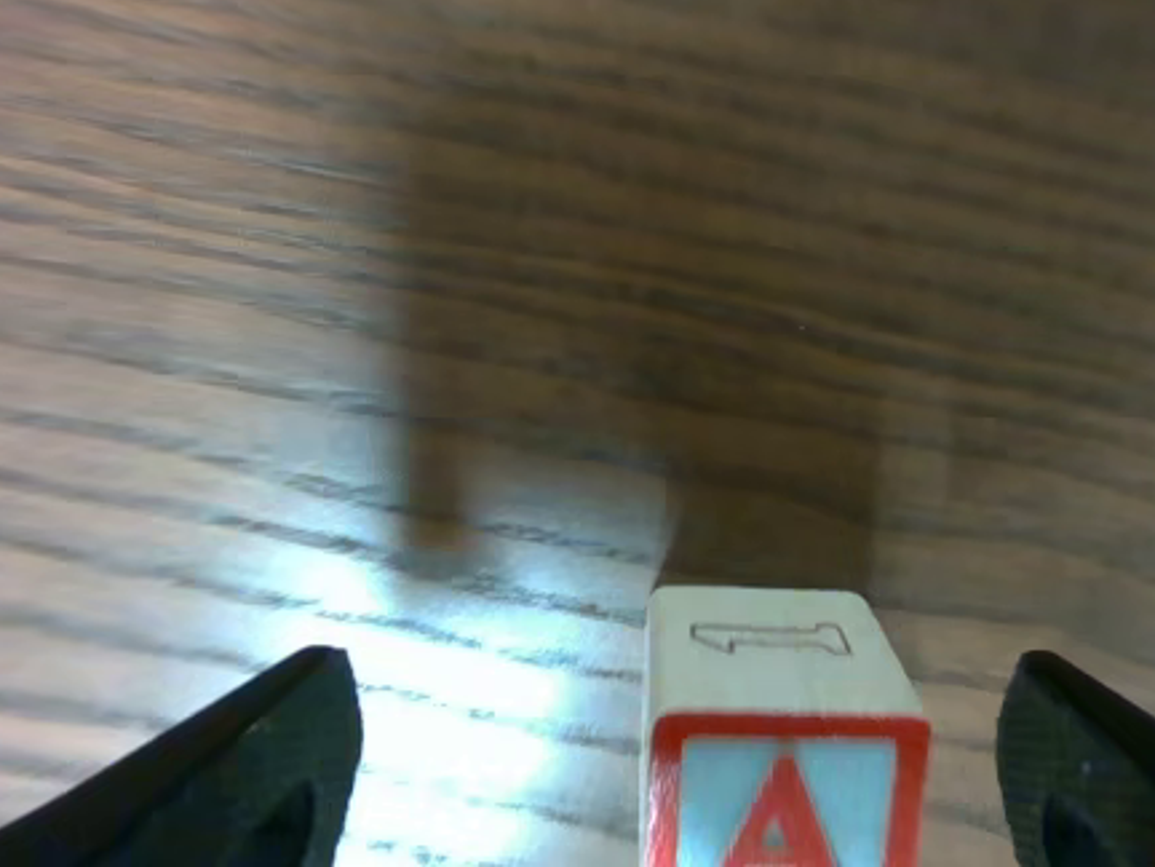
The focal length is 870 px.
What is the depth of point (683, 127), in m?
0.11
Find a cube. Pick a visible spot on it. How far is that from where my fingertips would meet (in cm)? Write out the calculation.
Where the fingertips would meet: at (663, 693), depth ~ 9.5 cm
Cube: at (787, 731), depth ~ 8.8 cm
Ahead = object depth - fingertip depth = 8.8 - 9.5 = -0.7 cm
Right of the fingertips ~ 1.3 cm
Down from the fingertips ~ 0.1 cm
Total distance = sqrt(ahead**2 + right**2 + down**2) = sqrt((-0.7)**2 + 1.3**2 + 0.1**2) = 1.5 cm
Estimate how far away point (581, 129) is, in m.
0.10
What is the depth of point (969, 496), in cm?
11.7
